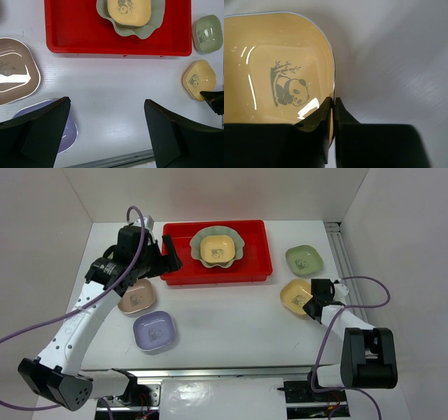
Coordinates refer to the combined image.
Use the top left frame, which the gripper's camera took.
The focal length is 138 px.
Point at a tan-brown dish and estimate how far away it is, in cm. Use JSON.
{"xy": [14, 71], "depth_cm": 34.3}
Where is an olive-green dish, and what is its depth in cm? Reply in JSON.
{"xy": [207, 33], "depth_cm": 57.8}
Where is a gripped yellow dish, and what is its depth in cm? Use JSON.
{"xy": [197, 78], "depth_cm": 56.5}
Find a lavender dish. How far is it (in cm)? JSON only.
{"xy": [68, 131], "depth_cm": 38.7}
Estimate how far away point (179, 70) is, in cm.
53.3
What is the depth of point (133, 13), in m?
0.416
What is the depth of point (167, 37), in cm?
50.2
